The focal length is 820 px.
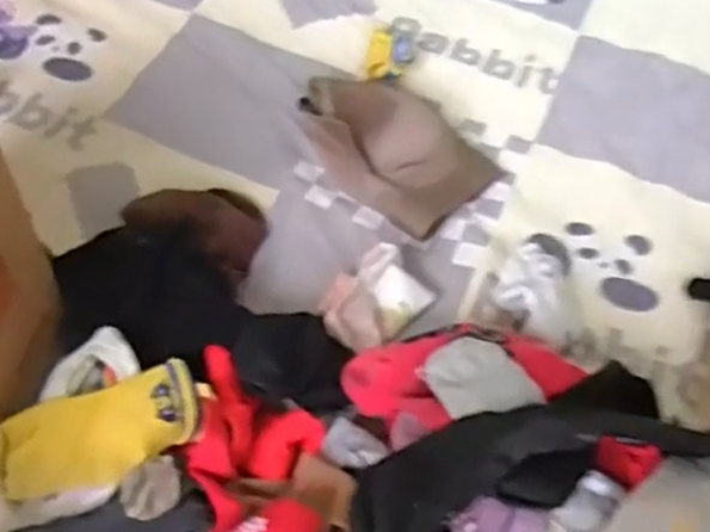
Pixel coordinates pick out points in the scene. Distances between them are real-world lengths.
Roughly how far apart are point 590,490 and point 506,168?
1.224ft

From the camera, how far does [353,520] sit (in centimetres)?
49.7

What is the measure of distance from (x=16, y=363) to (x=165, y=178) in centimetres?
26.0

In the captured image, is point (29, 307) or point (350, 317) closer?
point (29, 307)

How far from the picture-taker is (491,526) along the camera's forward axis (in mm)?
473

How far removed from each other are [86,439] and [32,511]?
55 millimetres

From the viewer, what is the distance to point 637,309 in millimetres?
688

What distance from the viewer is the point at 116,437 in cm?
55.2

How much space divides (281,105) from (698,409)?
1.484 feet

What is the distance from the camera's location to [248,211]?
719 mm

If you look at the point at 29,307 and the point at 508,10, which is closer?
the point at 29,307

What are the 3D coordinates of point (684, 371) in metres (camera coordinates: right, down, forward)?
(0.261, 0.084, 0.653)

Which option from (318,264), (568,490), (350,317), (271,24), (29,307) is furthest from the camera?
(271,24)

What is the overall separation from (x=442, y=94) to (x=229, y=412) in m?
0.425

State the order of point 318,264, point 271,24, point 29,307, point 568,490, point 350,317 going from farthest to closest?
1. point 271,24
2. point 318,264
3. point 350,317
4. point 29,307
5. point 568,490

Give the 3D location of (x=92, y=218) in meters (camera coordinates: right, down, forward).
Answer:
(-0.225, -0.040, 0.707)

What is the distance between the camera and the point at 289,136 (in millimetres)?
769

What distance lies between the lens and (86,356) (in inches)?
22.15

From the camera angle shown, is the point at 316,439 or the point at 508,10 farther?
the point at 508,10

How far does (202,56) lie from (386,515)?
19.79 inches

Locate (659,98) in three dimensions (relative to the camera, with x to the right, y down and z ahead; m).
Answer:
(0.309, -0.170, 0.835)

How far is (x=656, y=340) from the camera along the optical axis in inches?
26.45

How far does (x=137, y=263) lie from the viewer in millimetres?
609
